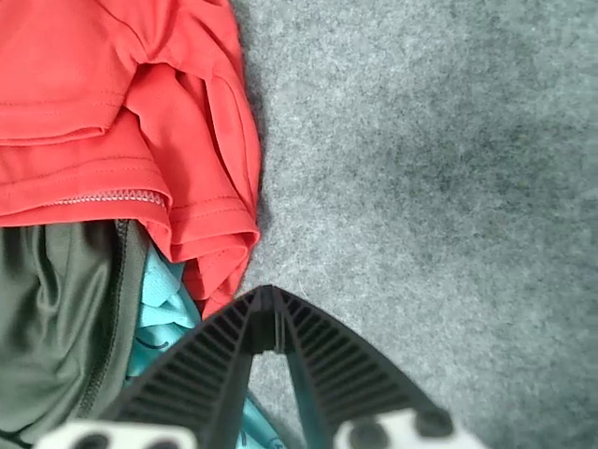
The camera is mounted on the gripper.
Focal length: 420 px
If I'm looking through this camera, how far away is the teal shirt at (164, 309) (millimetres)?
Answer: 201 millimetres
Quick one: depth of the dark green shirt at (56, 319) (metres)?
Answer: 0.206 metres
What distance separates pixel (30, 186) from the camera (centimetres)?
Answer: 19.6 centimetres
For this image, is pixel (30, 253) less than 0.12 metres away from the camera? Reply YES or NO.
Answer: NO
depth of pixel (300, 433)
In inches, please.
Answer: 8.6 inches
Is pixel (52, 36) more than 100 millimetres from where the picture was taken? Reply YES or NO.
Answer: YES
